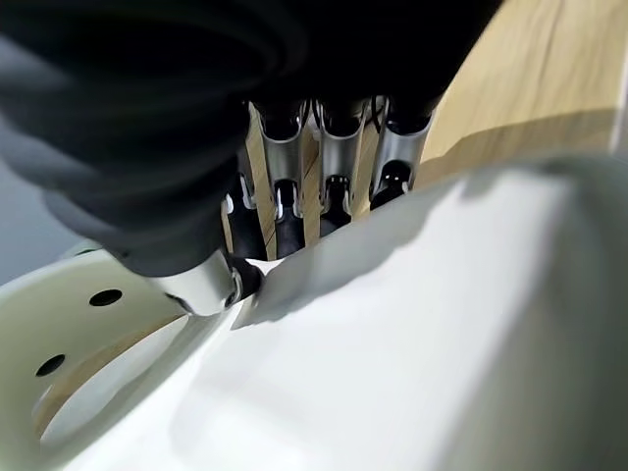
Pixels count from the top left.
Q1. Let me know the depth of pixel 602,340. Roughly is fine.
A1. 78 mm.

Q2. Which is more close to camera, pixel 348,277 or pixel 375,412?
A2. Pixel 375,412.

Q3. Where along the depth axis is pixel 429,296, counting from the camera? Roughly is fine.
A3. 94 mm.

